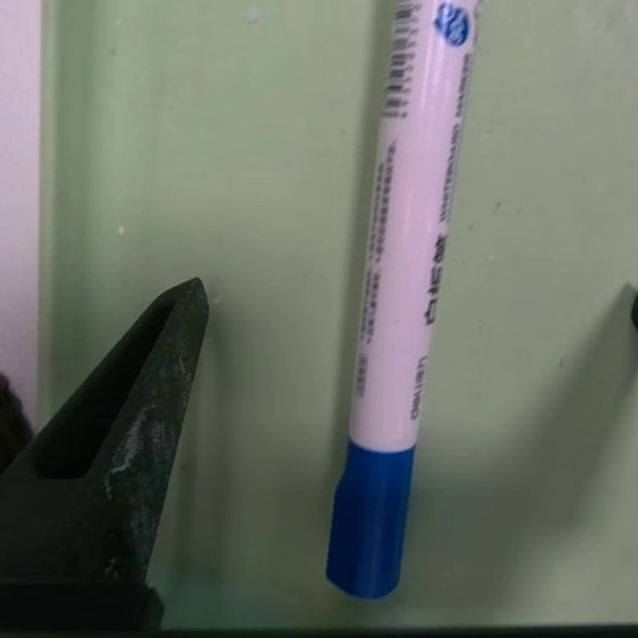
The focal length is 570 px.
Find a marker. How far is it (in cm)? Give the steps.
Pixel: (408, 266)
Opposite edges: (365, 292), (437, 302)
Size in pixels = sqrt((437 - 365)^2 + (302 - 292)^2) = 73 px
Real size: about 1.5 cm
Depth = focal length * real size / size in pixels = 570 * 1.5 / 73 = 11.7 cm
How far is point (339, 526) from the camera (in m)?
0.130
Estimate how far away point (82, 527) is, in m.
0.065
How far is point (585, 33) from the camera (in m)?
0.113
